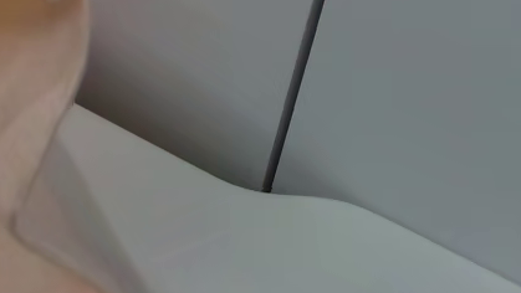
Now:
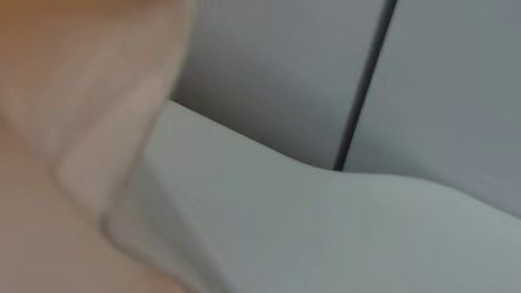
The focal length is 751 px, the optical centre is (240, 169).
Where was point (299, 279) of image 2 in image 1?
[219, 291]
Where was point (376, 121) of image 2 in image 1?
[299, 143]
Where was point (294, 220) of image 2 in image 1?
[218, 235]
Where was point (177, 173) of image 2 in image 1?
[107, 189]
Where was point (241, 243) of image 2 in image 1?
[166, 257]
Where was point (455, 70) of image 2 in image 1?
[370, 97]
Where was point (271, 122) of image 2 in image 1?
[203, 143]
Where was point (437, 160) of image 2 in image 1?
[355, 182]
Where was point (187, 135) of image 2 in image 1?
[119, 153]
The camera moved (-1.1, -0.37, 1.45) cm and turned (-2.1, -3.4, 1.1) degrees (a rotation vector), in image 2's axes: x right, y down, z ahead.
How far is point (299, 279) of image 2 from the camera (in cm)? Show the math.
In image 1: (219, 291)
Lens distortion: small
Corrected for the turn = (219, 291) rotated by (2.1, 3.4, -1.1) degrees = (266, 263)
Shift in x = 266 - 299 = -33 px
Pixels from centre = 266 - 240 = 26 px
Depth = (focal length * move right - pixels from centre * move ahead) / shift = (751 * (-1.1) - 26 * 1.45) / (-33) = (-826.1 - 37.7) / (-33) = -863.8 / (-33) = 26.2 cm
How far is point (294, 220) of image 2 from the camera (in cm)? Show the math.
In image 1: (218, 235)
Lens distortion: small
Corrected for the turn = (218, 235) rotated by (2.1, 3.4, -1.1) degrees = (264, 207)
Shift in x = 264 - 294 = -30 px
Pixels from centre = 264 - 240 = 24 px
Depth = (focal length * move right - pixels from centre * move ahead) / shift = (751 * (-1.1) - 24 * 1.45) / (-30) = (-826.1 - 34.8) / (-30) = -860.9 / (-30) = 28.7 cm
